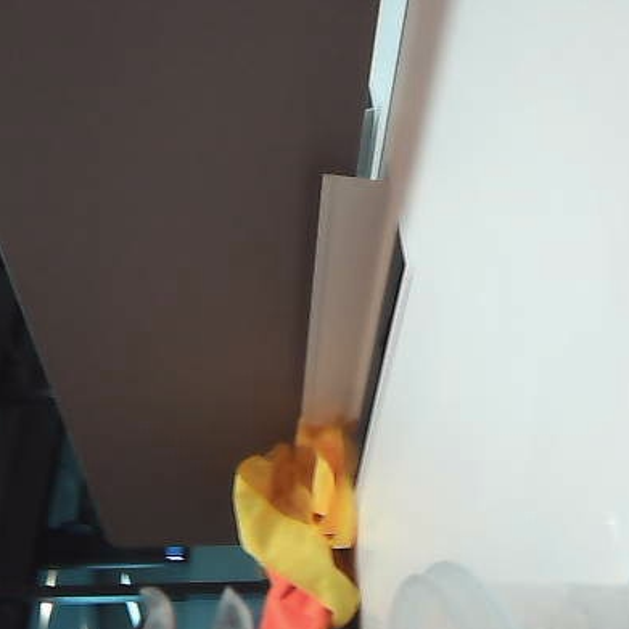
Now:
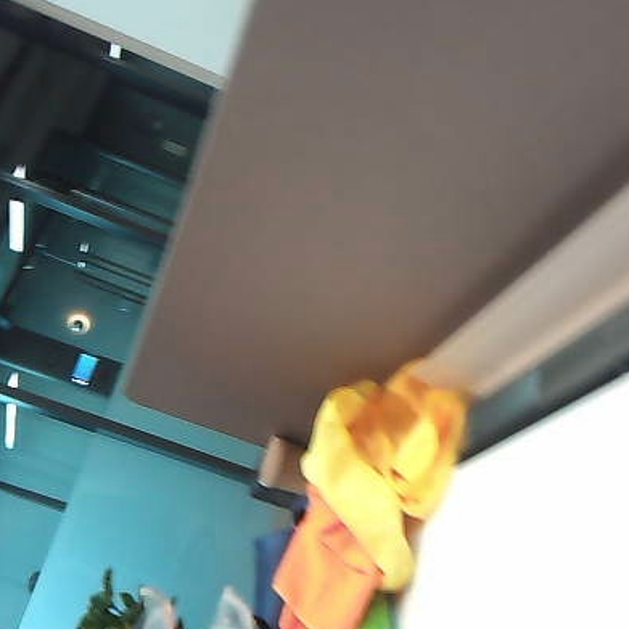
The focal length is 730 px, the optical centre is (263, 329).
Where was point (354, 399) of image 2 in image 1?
[261, 465]
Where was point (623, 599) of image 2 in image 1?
[416, 540]
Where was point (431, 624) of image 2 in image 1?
out of view
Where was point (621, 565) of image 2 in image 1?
[411, 511]
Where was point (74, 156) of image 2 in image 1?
hidden
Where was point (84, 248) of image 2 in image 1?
hidden
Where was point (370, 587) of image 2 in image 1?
out of view
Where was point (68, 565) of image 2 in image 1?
out of view
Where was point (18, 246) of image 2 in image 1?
hidden
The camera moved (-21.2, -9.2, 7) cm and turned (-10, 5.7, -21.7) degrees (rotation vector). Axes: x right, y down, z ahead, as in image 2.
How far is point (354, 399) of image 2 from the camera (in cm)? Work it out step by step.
In image 1: (261, 465)
Lens distortion: small
Corrected for the turn = (261, 465) rotated by (10, -5.7, 21.7) degrees = (164, 316)
Parallax in x = 164 - 354 = -190 px
Pixels from centre = 164 - 263 = -99 px
Depth = (focal length * move right - pixels from centre * move ahead) / parallax = (730 * (-21.2) - (-99) * 7) / (-190) = (-15476 - (-693)) / (-190) = -14783 / (-190) = 77.8 cm
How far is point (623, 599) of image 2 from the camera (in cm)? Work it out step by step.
In image 1: (416, 540)
Lens distortion: small
Corrected for the turn = (416, 540) rotated by (10, -5.7, 21.7) degrees = (278, 434)
Parallax in x = 278 - 623 = -345 px
Pixels from centre = 278 - 263 = 15 px
Depth = (focal length * move right - pixels from centre * move ahead) / parallax = (730 * (-21.2) - 15 * 7) / (-345) = (-15476 - 105) / (-345) = -15581 / (-345) = 45.2 cm
